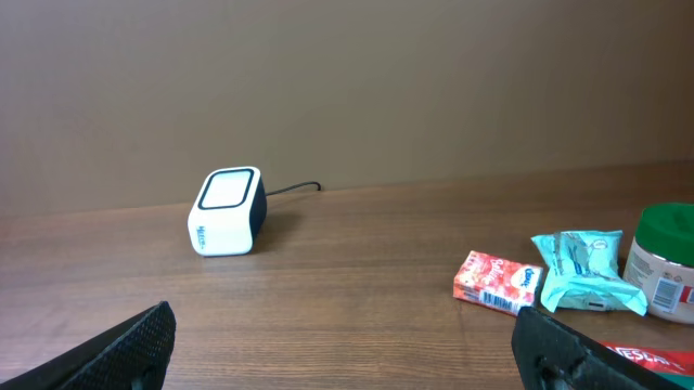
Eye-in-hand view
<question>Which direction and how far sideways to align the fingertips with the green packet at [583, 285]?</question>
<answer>20.8 centimeters to the right</answer>
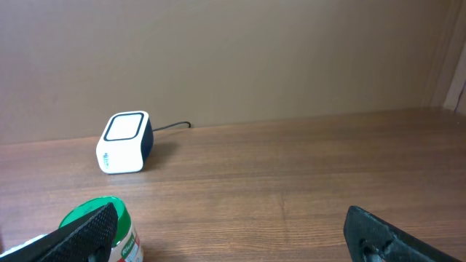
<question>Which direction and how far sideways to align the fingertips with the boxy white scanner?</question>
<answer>20.8 centimeters to the left</answer>
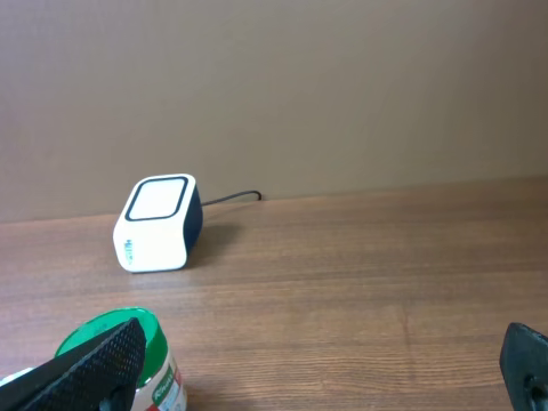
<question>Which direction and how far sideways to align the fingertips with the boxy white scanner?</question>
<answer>20.6 centimeters to the left</answer>
